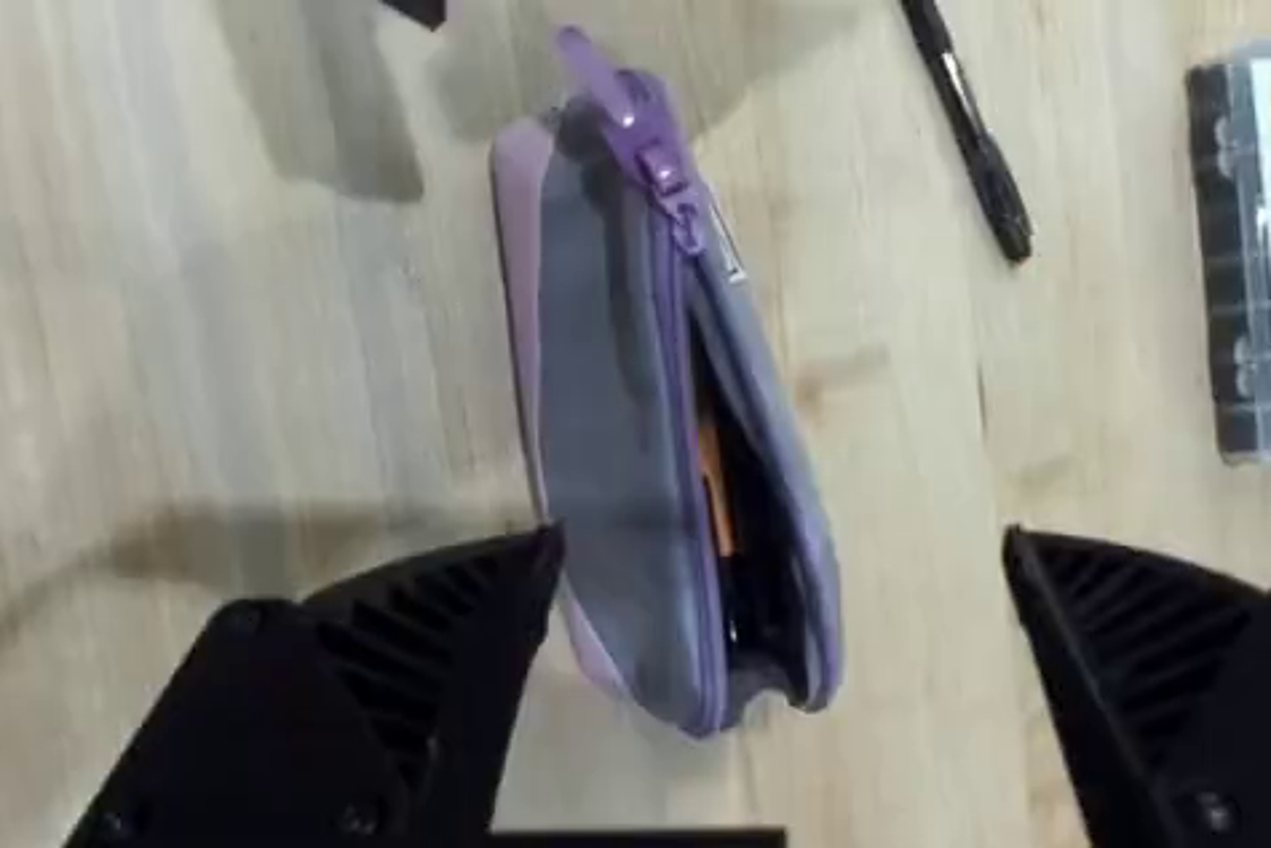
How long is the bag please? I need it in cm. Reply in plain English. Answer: My estimate is 21.7 centimetres.
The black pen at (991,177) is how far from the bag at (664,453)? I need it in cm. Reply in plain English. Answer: Somewhere around 21.9 centimetres.
